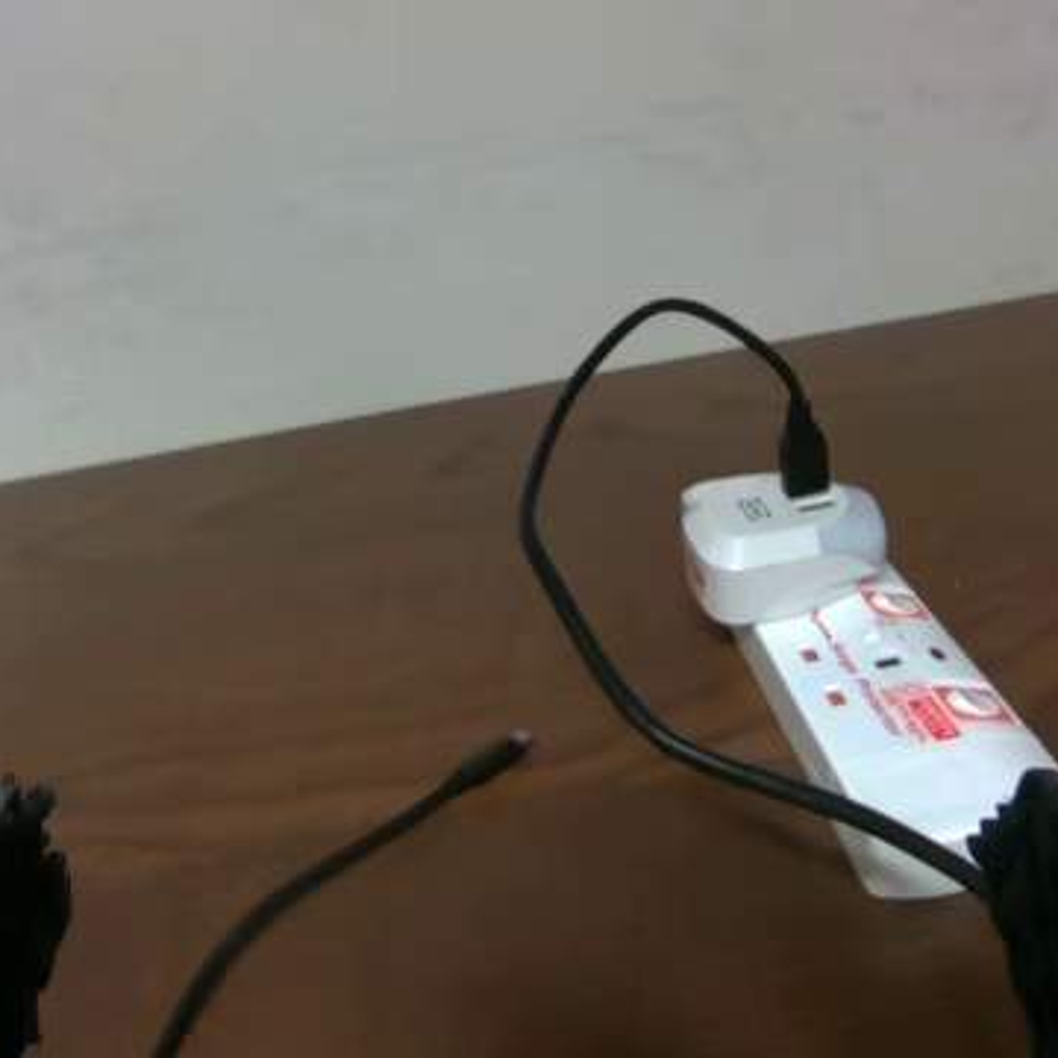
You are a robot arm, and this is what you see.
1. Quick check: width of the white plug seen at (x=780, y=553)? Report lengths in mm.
Somewhere near 69mm.
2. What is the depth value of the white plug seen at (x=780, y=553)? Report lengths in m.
0.330m, roughly.
